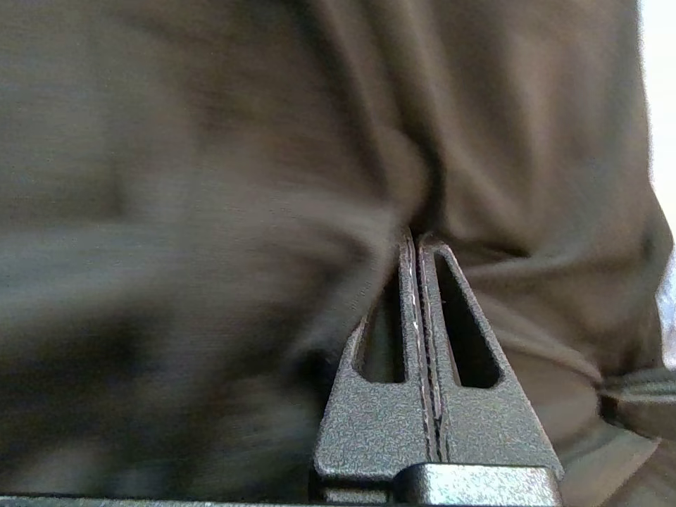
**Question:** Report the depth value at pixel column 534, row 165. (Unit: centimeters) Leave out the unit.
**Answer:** 15.1

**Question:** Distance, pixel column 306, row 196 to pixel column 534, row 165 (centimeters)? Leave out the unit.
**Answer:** 8.2

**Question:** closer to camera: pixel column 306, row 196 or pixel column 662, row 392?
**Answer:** pixel column 306, row 196

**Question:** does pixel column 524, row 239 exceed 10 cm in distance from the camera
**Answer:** Yes.

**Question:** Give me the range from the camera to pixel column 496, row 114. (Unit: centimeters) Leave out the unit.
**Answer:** 14.4

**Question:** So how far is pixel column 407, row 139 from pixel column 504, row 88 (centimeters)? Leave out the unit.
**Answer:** 3.9

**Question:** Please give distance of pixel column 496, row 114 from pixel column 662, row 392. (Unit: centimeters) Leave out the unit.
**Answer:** 12.5

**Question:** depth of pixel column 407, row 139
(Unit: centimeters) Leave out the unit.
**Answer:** 13.3

